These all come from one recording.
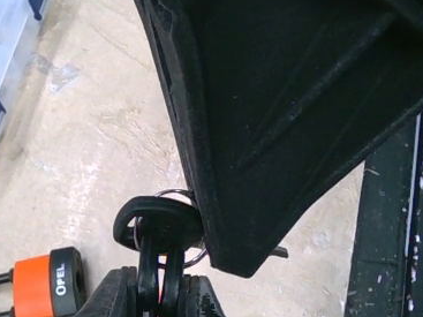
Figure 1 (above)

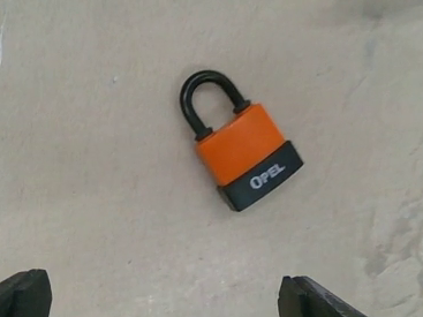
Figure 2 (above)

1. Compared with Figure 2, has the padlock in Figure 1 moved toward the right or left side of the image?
left
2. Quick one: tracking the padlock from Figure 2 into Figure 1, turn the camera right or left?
left
